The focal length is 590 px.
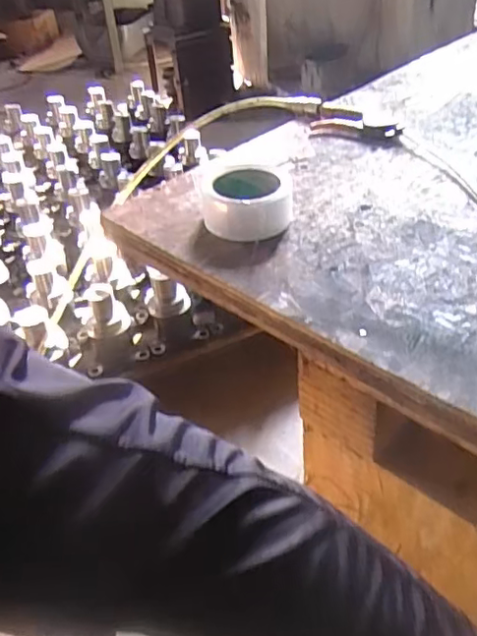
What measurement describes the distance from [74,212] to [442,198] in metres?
0.921

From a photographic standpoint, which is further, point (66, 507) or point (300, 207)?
point (300, 207)

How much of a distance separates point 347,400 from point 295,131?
0.463 metres

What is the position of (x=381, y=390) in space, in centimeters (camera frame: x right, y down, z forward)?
(11.9, 6.0, 49.4)

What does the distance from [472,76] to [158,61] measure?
75.80 inches

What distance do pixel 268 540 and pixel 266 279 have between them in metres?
0.382

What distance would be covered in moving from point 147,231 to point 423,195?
12.76 inches

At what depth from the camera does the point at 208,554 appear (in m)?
0.219

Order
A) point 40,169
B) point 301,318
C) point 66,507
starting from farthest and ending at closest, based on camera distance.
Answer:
point 40,169 → point 301,318 → point 66,507

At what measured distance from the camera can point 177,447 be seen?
22.5cm

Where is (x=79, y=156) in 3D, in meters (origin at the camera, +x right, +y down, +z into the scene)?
(-0.461, -0.468, 1.681)

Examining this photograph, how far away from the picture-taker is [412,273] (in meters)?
0.566

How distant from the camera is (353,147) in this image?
786mm

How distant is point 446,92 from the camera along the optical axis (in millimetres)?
923

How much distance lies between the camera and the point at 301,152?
0.794 m

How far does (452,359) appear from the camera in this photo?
0.479 meters

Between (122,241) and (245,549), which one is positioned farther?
(122,241)

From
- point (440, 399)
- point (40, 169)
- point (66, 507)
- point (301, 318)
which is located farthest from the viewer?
point (40, 169)

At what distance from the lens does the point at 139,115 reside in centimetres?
193.0

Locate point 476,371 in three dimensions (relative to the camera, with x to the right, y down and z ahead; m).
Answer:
(0.189, 0.041, 0.466)

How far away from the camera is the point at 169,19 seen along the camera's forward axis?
2.555 metres

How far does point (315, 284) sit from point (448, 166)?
291 millimetres

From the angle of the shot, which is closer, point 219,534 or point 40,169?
point 219,534
